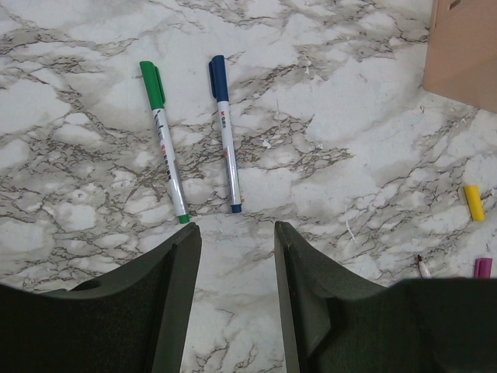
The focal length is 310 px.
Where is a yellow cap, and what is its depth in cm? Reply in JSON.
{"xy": [471, 192], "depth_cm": 33.3}
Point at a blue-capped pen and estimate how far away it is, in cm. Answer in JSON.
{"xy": [216, 65], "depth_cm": 27.0}
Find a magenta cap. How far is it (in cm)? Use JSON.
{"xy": [484, 263], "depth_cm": 33.4}
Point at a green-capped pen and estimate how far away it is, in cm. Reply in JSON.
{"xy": [149, 70], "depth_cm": 25.5}
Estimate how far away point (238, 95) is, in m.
0.284
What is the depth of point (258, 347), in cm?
27.9
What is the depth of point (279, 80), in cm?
29.4
